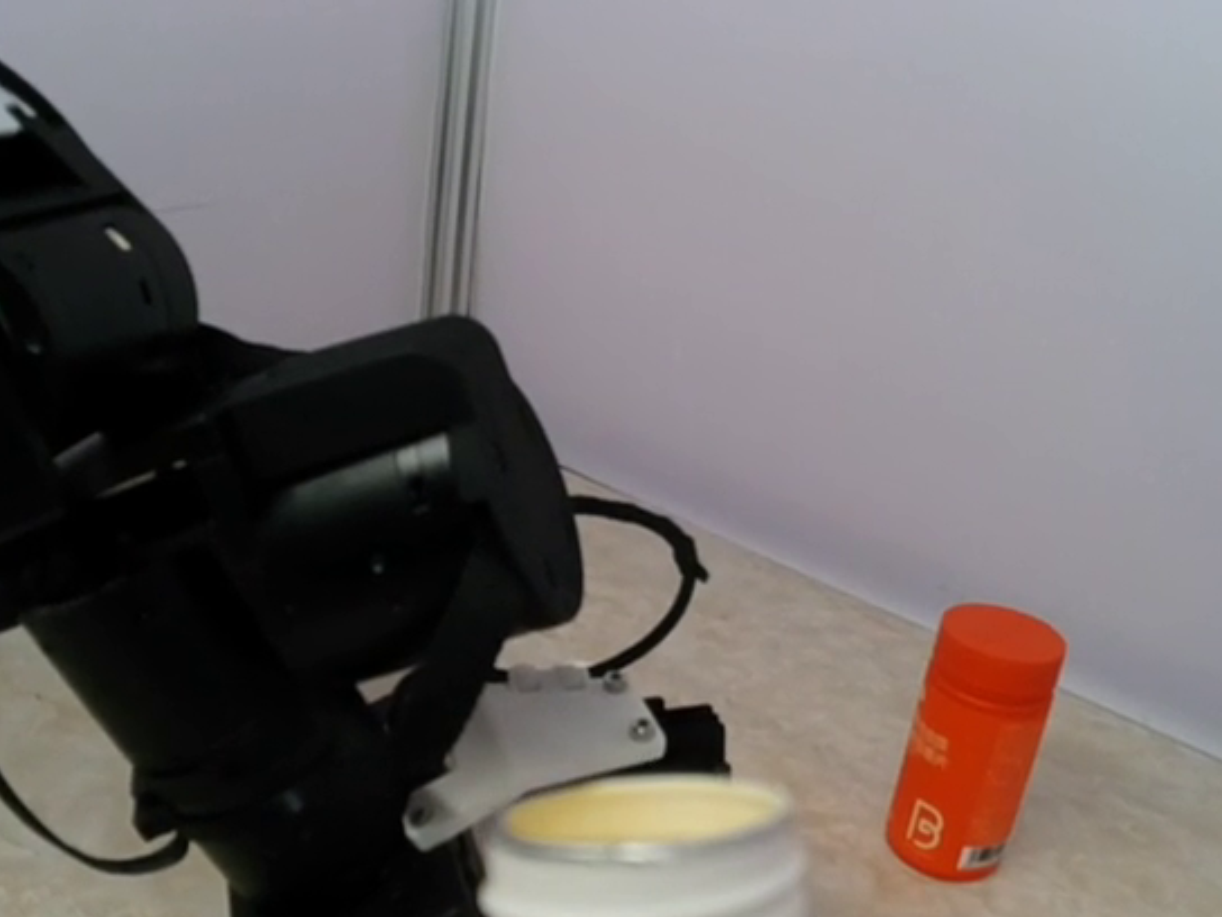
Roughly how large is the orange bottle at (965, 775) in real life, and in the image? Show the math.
Actual span ≈ 11.4 cm
Endpoints: (939, 875), (1010, 610)
Apparent span = √((1010 − 939)² + (875 − 610)²) = 274 px
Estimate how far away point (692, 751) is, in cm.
30.7
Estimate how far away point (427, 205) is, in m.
0.95
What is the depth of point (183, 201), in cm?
78.3
